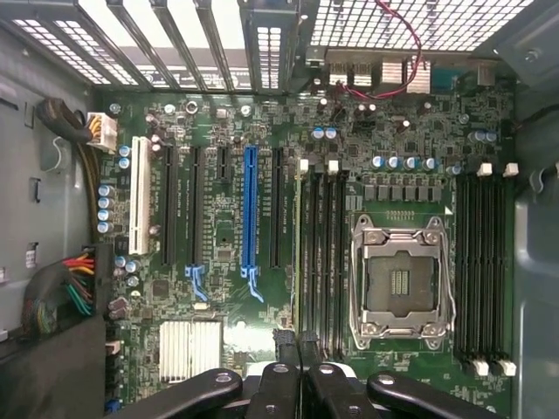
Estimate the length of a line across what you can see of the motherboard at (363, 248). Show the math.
Actual size ≈ 30.9 cm
Edge pixels: (115, 248), (512, 248)
Size in the image = 512 - 115 = 397 px
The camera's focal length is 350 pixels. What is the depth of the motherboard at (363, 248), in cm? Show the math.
Distance = focal length * actual size / size in the image = 350 * 30.9 / 397 = 27.2 cm
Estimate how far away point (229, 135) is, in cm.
26.8
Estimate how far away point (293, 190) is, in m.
0.267
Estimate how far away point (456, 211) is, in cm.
27.0
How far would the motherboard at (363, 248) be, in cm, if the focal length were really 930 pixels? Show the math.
Distance = focal length * actual size / size in the image = 930 * 30.9 / 397 = 72.4 cm
